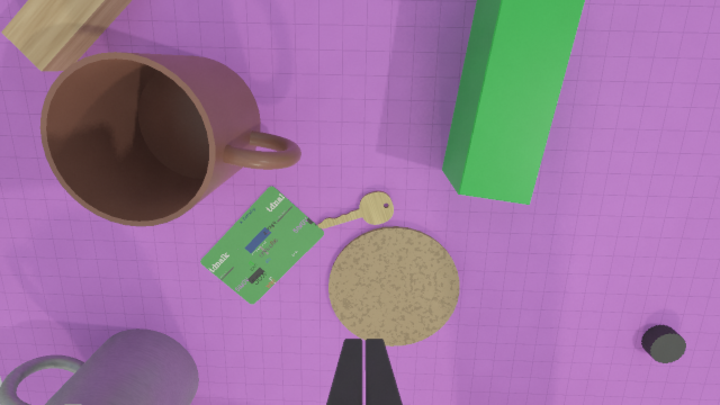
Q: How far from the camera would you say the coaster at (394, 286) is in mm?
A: Roughly 345 mm from the viewpoint.
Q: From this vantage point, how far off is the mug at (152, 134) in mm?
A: 315 mm from the camera.
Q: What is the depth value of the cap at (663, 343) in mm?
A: It's 344 mm away.
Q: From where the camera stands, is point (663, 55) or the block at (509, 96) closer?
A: The block at (509, 96) is closer to the camera.
